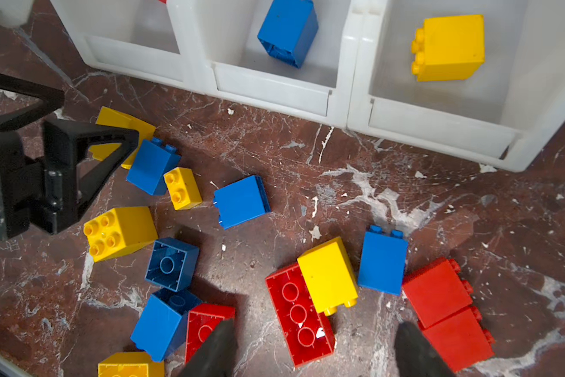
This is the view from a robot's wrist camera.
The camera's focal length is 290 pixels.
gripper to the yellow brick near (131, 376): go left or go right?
Left.

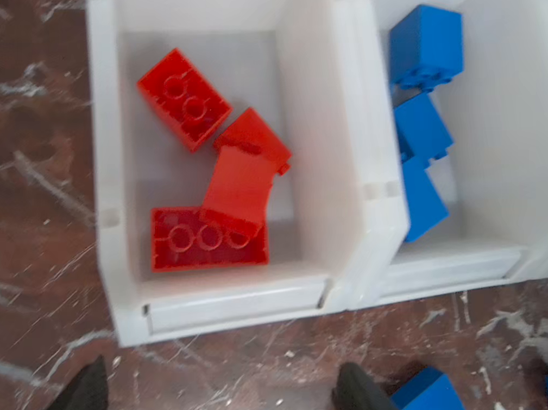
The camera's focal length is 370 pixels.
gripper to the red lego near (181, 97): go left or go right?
Left.

